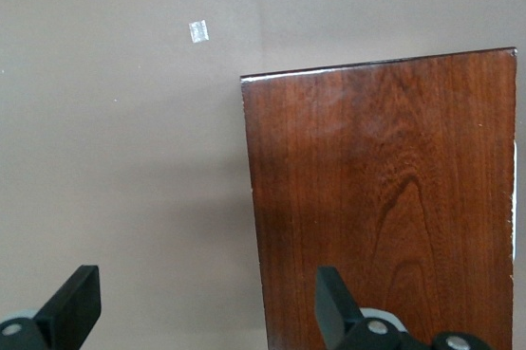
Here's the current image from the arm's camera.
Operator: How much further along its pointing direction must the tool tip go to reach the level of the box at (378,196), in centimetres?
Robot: 20.0
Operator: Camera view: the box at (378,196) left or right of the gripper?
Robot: right
